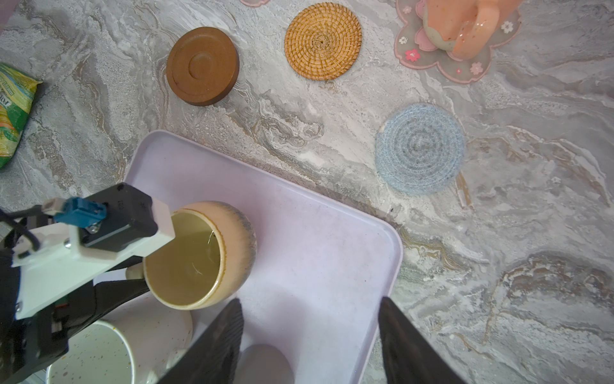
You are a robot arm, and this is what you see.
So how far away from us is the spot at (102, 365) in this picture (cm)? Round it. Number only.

23

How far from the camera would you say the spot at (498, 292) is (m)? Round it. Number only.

0.25

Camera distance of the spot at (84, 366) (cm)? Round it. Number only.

22

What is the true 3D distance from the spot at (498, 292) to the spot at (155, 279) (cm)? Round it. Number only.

37

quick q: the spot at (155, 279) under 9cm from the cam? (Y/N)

N

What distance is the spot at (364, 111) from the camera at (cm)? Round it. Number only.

29

